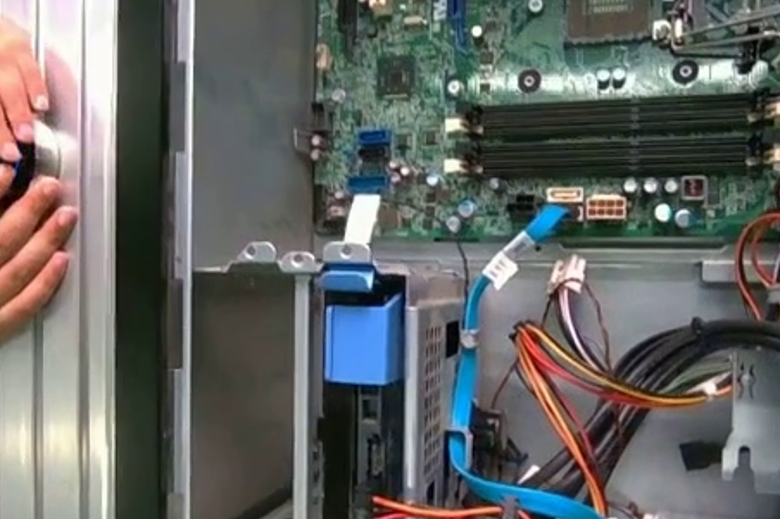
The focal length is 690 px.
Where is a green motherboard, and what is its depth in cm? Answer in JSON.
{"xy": [497, 75], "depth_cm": 35.6}
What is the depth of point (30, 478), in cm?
47.2
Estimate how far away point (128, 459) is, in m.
0.240
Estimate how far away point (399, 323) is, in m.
0.238
